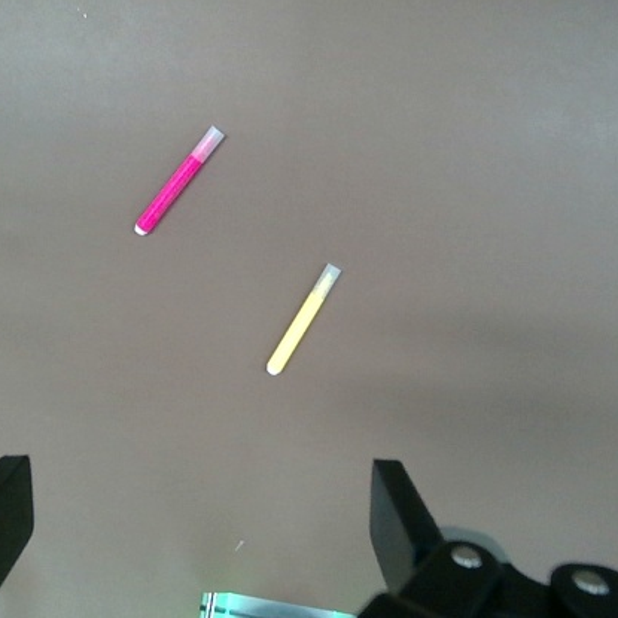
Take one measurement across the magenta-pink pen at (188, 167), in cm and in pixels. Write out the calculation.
Real size ~ 13.2 cm
Endpoints: (139, 232), (218, 130)
Apparent size = sqrt((218 - 139)**2 + (232 - 130)**2) = 129 px
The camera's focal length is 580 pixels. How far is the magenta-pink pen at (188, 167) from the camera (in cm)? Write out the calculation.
Distance from the camera = focal length * real size / apparent size = 580 * 13.2 / 129 = 59.3 cm
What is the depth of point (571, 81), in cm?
54.0
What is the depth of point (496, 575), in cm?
10.0
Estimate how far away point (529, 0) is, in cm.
52.8
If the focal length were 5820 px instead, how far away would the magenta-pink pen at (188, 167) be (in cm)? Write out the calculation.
Distance from the camera = focal length * real size / apparent size = 5820 * 13.2 / 129 = 595.5 cm
